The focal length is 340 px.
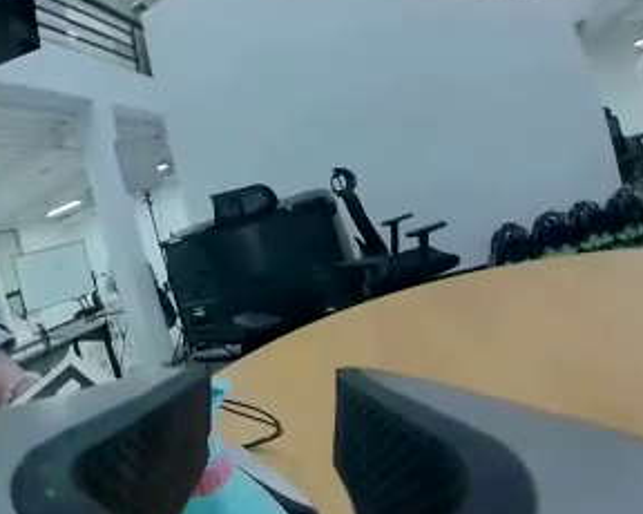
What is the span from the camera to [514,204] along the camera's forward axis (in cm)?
257.7

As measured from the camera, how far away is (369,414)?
0.090 m

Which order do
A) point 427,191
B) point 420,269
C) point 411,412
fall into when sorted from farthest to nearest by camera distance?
point 427,191 > point 420,269 > point 411,412

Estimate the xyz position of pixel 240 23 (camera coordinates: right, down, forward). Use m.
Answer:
(-0.724, -2.212, 2.663)

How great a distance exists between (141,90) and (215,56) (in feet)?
3.091

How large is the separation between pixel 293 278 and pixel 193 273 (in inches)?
41.68

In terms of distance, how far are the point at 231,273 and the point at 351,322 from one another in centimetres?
120.2

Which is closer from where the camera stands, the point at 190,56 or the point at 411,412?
the point at 411,412

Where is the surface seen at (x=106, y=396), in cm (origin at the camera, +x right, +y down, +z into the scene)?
(-5.3, 3.7, 7.3)

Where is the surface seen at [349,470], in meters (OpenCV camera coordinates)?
(0.010, 0.067, 0.100)

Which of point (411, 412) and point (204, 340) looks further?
point (204, 340)

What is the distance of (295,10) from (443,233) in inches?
93.13

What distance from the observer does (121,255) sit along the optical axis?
2.518 metres

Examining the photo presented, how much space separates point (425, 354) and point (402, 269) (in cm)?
165.4

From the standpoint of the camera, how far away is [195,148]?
289.4 centimetres

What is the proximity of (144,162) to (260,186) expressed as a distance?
1380mm

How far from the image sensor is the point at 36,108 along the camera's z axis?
2.118 m

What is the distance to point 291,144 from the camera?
2738 millimetres

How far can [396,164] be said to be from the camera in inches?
104.10

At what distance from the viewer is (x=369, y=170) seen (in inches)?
105.51

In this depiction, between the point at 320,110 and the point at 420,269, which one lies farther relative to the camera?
the point at 320,110

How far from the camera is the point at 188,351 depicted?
2.682m

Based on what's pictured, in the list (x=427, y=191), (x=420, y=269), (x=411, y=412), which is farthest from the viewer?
(x=427, y=191)
